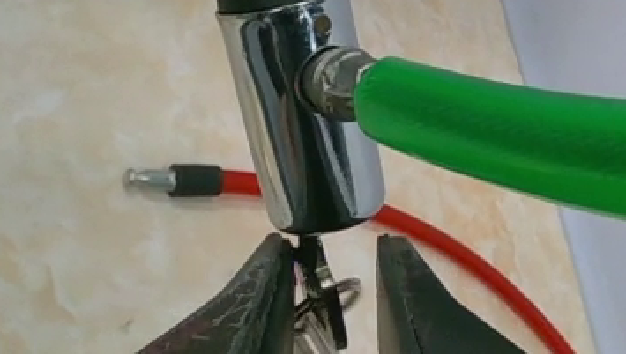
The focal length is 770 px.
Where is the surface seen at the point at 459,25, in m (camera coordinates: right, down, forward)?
(0.116, -0.120, 0.592)

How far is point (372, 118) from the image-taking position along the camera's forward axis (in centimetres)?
9.8

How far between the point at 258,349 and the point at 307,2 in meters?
0.05

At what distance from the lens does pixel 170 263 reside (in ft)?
1.26

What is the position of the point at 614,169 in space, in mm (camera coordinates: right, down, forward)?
(27, -1, 65)

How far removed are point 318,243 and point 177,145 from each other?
0.28 m

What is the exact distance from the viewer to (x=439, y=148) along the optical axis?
0.09m

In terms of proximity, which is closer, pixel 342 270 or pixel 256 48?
pixel 256 48

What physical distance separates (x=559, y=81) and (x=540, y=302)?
0.19m

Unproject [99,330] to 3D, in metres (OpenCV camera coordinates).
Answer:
(-0.096, 0.069, 0.353)

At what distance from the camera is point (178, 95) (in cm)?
41.7

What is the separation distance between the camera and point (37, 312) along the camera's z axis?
34.0 cm

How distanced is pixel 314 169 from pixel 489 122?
0.05 metres

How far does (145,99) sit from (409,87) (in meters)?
0.33

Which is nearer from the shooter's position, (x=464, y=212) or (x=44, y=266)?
(x=44, y=266)

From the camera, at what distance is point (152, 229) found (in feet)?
1.26

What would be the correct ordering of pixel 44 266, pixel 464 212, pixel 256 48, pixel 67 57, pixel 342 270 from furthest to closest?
pixel 464 212 → pixel 342 270 → pixel 67 57 → pixel 44 266 → pixel 256 48

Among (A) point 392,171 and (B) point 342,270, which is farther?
(A) point 392,171

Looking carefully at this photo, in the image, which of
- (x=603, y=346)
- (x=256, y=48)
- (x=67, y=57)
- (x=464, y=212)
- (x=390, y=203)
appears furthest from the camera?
(x=603, y=346)

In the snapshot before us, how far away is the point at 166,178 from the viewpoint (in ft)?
1.26

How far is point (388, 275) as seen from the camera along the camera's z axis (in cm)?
12.1

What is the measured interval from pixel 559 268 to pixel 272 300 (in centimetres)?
50.3

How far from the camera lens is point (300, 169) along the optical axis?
0.400ft
